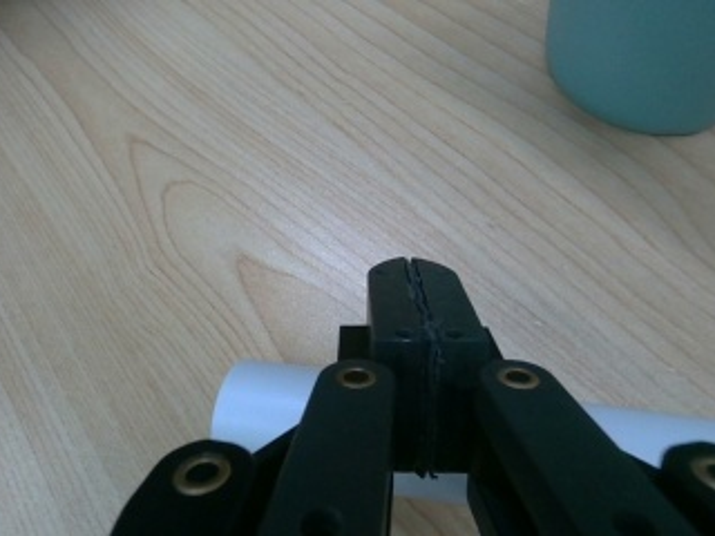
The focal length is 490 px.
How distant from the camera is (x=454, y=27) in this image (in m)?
0.18

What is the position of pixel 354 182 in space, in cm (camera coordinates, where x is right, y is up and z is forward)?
(-0.1, 2.8, 15.7)

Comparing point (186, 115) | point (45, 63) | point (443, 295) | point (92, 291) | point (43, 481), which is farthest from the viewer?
point (45, 63)

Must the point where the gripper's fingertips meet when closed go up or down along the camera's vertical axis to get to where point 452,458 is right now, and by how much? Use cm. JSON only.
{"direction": "down", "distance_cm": 2.4}

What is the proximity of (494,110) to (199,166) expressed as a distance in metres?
0.10

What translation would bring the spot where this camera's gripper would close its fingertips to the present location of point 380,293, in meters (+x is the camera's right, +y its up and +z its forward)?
(-0.007, 0.002, -0.021)

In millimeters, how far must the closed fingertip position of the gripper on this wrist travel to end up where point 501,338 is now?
34

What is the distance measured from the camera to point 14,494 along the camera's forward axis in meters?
0.13

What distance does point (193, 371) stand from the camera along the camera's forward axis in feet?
0.45

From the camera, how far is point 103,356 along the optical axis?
142 millimetres

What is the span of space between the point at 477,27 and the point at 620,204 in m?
0.09

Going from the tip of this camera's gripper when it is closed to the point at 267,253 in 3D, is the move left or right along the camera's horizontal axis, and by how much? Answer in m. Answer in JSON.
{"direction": "left", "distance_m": 0.039}

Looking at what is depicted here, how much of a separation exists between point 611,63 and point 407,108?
6.3 cm

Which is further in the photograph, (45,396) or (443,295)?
(45,396)

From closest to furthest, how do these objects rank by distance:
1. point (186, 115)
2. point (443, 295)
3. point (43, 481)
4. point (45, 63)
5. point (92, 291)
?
point (443, 295) < point (43, 481) < point (92, 291) < point (186, 115) < point (45, 63)

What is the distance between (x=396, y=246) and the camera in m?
0.14

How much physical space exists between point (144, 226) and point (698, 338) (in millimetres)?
165

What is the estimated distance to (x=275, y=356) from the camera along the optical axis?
0.443ft

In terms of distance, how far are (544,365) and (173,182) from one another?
131 mm

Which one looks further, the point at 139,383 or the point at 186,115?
the point at 186,115

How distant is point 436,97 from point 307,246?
0.232 ft

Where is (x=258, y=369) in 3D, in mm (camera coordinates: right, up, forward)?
(-20, -20, 97)

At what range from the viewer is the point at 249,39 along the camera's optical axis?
0.20m

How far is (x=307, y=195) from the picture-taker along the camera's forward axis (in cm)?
15.8

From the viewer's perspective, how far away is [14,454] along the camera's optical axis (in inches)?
5.23

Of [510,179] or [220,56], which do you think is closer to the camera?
[510,179]

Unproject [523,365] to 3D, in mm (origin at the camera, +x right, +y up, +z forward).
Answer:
(25, -15, 73)
